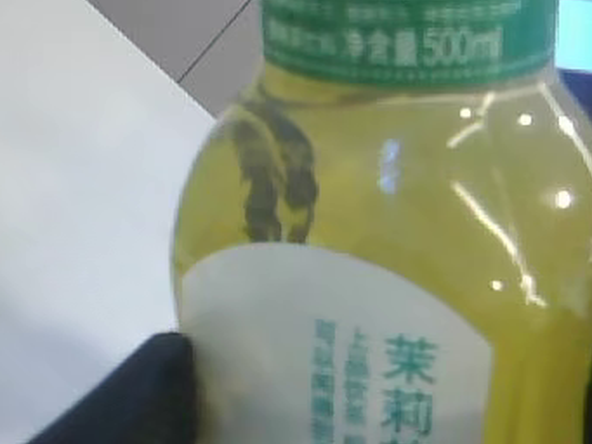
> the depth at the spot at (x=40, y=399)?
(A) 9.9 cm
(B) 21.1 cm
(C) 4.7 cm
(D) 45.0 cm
(D)
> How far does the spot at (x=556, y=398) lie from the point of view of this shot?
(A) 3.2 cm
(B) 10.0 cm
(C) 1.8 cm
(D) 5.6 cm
(B)
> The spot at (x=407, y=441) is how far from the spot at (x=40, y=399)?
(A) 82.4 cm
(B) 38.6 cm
(B)
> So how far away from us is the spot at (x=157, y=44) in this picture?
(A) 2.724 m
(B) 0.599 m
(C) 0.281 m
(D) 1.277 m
(D)
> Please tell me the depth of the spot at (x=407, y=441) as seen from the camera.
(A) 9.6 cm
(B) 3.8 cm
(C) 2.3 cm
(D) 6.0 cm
(A)
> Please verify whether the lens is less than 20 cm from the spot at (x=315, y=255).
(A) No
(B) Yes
(B)
